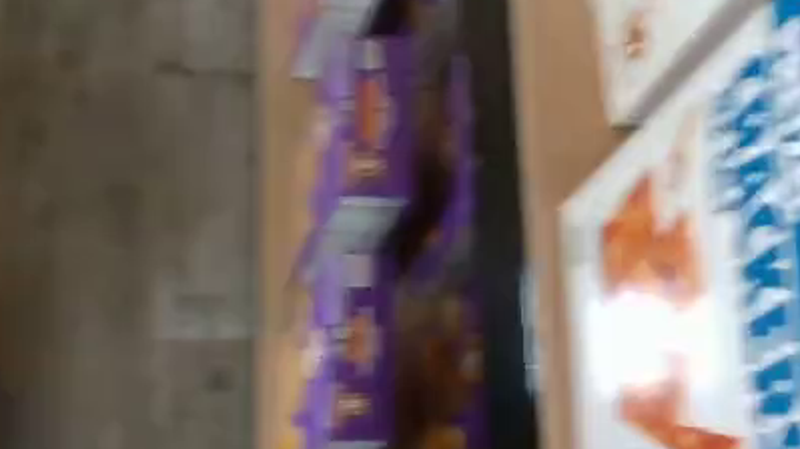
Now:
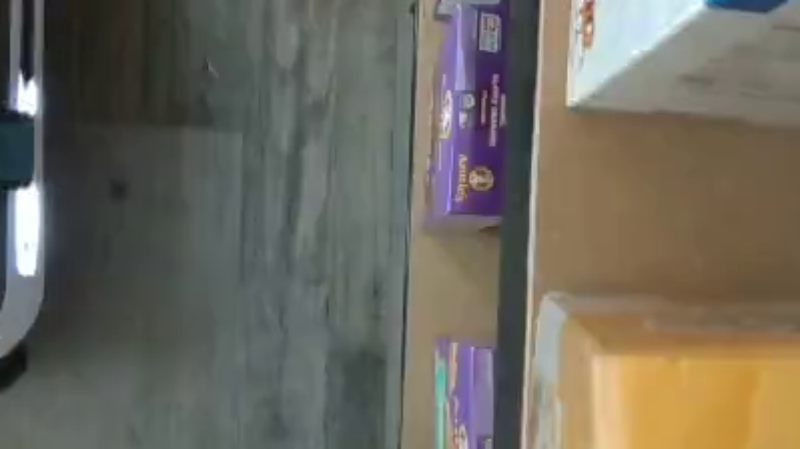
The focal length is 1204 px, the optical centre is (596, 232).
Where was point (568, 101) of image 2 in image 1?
out of view
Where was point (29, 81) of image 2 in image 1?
out of view
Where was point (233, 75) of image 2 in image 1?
out of view
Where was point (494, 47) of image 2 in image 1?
out of view
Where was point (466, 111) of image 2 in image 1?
out of view
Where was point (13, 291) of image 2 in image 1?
out of view
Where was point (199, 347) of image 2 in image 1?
out of view
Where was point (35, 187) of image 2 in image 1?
out of view
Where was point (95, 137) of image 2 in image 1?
out of view
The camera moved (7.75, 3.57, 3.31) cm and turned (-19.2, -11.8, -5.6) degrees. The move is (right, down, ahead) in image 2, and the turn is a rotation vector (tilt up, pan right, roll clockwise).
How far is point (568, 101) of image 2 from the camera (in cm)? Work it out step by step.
Match in image 1: out of view, so can't triangulate
Depth by eye ≈ 33.7 cm
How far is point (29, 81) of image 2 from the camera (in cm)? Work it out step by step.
Match in image 1: out of view, so can't triangulate
Depth by eye ≈ 72.1 cm
